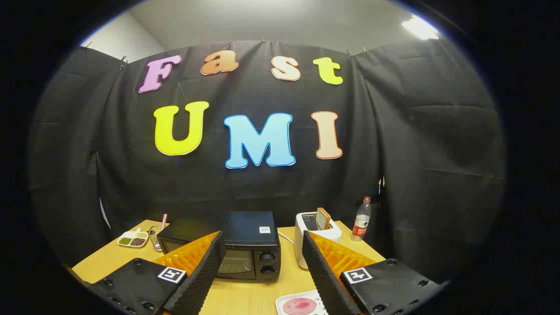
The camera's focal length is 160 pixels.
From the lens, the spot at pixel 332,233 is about 38 centimeters away.
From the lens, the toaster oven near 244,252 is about 30 centimeters away.
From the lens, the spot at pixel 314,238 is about 12 centimeters away.
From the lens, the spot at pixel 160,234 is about 28 centimeters away.
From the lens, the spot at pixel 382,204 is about 76 centimeters away.
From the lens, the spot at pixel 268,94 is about 79 centimeters away.
